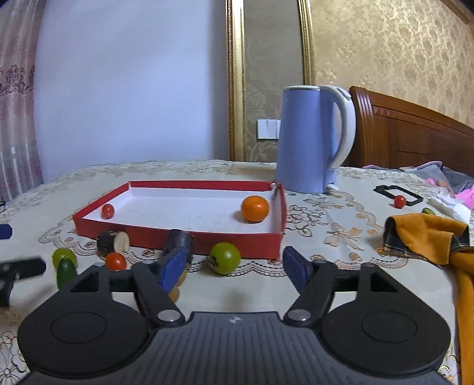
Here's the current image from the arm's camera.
The width across the round green tomato at (224, 256) works out to 0.033 m.
The red box at (204, 209) and the round green tomato at (224, 256) sit about 0.175 m from each other.
Between the bed headboard and the round green tomato at (224, 256), the more distant from the lens is the bed headboard.
From where the picture was taken, the blue kettle is about 0.434 m away.
The distance from the orange cloth at (414, 226) to the blue kettle at (311, 151) is 0.257 m.
